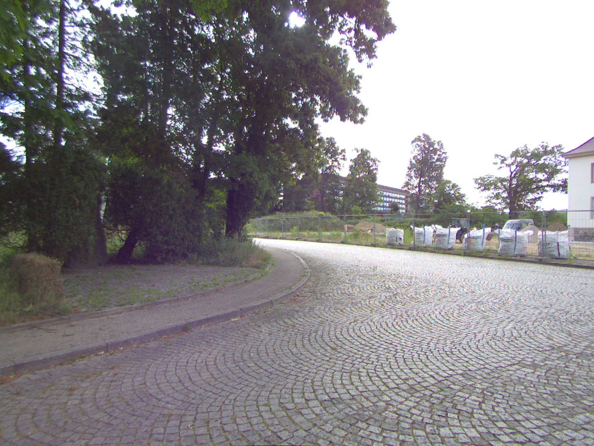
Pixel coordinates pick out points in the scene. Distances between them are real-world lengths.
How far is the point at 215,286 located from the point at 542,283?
26.1 ft

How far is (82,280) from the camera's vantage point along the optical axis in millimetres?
8432

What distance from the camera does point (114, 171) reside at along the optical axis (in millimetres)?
10894

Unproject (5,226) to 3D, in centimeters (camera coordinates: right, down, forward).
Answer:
(-709, 8, 854)

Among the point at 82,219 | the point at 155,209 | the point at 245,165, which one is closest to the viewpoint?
the point at 82,219

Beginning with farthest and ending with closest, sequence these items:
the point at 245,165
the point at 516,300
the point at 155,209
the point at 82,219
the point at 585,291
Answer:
the point at 245,165 > the point at 155,209 > the point at 82,219 > the point at 585,291 > the point at 516,300

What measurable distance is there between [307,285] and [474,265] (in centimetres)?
689

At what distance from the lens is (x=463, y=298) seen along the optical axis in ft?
25.4

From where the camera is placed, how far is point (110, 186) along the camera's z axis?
1178cm

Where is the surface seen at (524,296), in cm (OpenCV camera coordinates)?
(475, 147, 788)

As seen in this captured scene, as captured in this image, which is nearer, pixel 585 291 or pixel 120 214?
pixel 585 291

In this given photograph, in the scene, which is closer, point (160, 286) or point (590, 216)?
point (160, 286)

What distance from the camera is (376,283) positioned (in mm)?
9656

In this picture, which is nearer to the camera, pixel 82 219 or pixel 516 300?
pixel 516 300

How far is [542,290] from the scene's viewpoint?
27.4ft

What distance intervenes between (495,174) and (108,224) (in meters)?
84.8

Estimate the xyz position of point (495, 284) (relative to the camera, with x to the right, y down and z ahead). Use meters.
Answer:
(4.84, 1.46, 9.18)

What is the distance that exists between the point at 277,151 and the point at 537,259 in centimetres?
1365

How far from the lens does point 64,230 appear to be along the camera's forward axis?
8946 millimetres

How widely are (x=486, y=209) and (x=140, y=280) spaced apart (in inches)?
3230

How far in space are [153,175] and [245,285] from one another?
5.41 meters

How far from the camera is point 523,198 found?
77.6 m

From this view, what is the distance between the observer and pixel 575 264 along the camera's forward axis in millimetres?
14358
